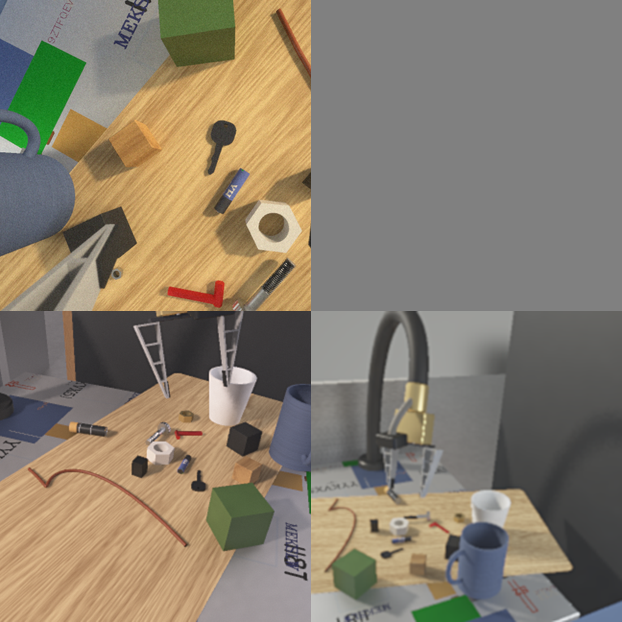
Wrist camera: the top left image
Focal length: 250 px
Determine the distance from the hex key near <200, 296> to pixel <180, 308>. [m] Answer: The 3D distance between the hex key near <200, 296> and pixel <180, 308> comes to 0.028m.
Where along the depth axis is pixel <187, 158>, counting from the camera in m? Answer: Pixel <187, 158> is at a depth of 0.239m.
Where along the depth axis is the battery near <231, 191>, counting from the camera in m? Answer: From the lens, the battery near <231, 191> is about 0.215m away.
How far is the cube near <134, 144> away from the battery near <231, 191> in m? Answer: A straight line from the cube near <134, 144> to the battery near <231, 191> would be 0.094m long.
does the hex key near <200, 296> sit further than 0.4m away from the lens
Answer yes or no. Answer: no
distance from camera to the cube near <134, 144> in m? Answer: The cube near <134, 144> sits 0.224m from the camera.
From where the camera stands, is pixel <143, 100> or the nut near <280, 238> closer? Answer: In the depth comparison of pixel <143, 100> and the nut near <280, 238>, the closer one is the nut near <280, 238>.
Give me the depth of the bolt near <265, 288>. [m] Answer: The range from the camera to the bolt near <265, 288> is 0.199m.
